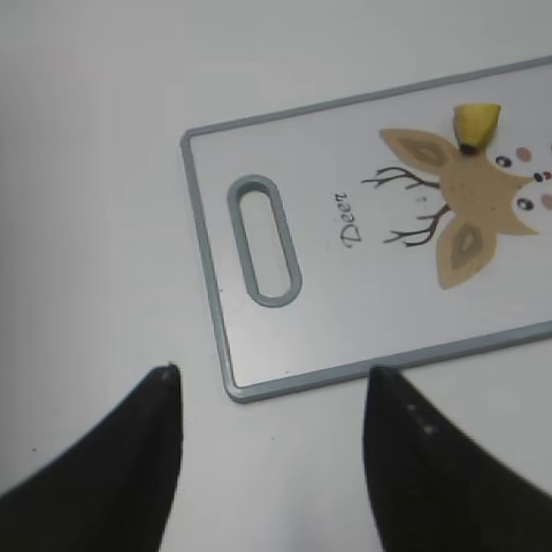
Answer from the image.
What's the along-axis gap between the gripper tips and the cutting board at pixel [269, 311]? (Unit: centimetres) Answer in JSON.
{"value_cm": 24.7}
